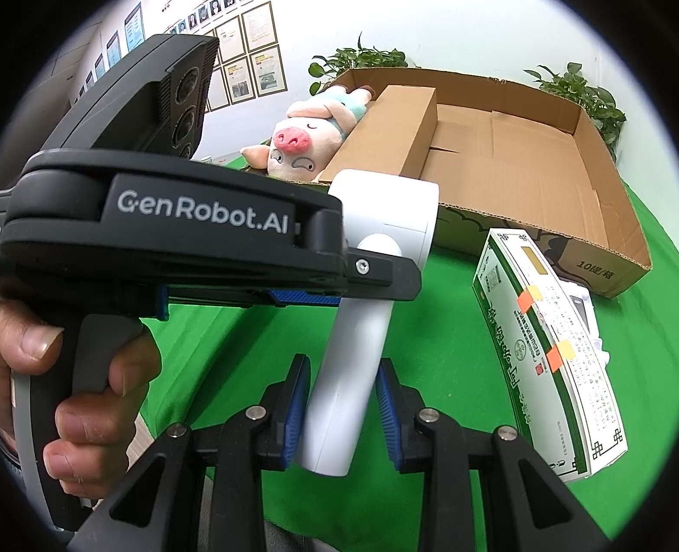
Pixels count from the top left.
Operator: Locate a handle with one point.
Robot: (344, 383)
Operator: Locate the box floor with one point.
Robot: (513, 166)
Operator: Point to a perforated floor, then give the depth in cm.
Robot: I can't answer that: there isn't a perforated floor in the photo.
